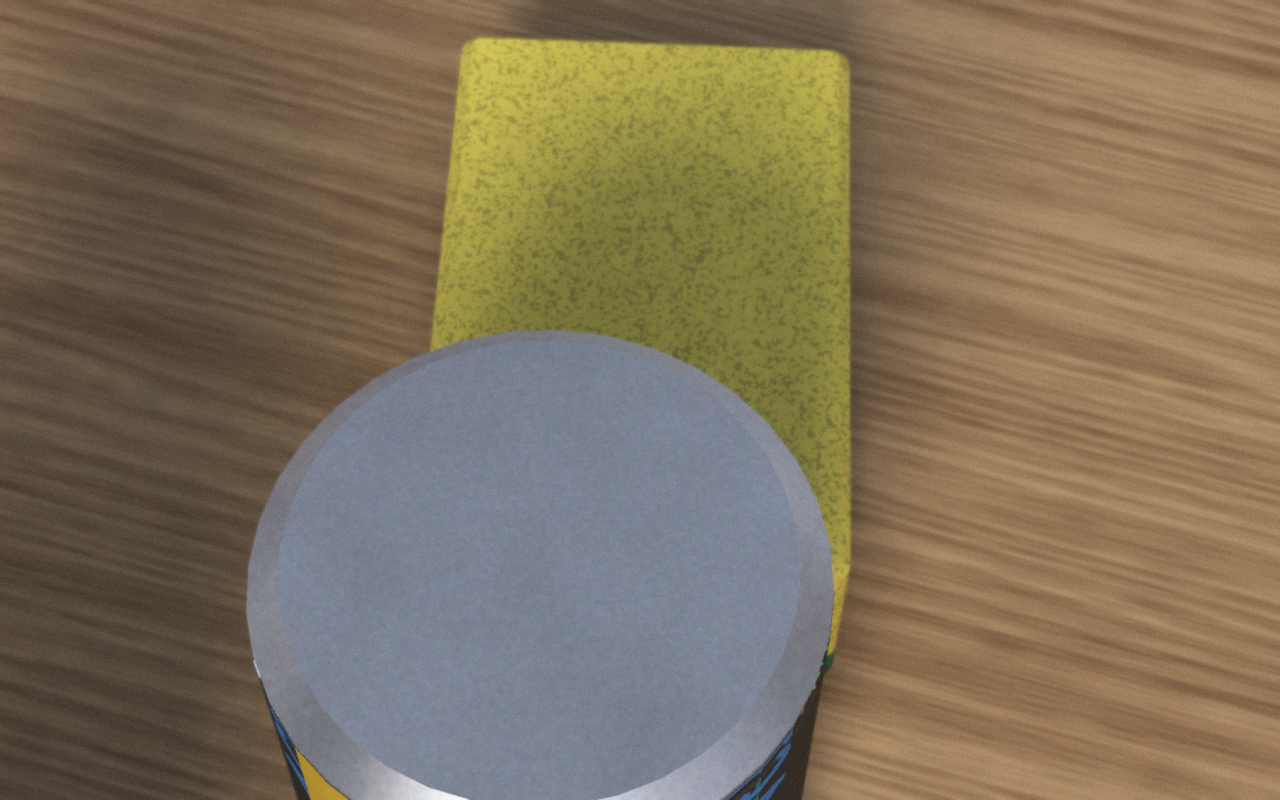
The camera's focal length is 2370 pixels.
Comparing how far the surface at [798, 561] and the surface at [798, 450] are from the camera, the nearer is the surface at [798, 561].
Of the two, the surface at [496, 285] and the surface at [643, 40], the farther is the surface at [643, 40].
The direct distance between the surface at [798, 561] and the surface at [648, 601] works out to 0.017 metres.
Between the surface at [295, 161] and the surface at [423, 715], the one lying at greater depth is the surface at [295, 161].
The estimated depth of the surface at [648, 601] from the camera is 0.260 metres.
The distance separating the surface at [643, 40] and the surface at [496, 285] is roughly 0.093 metres.
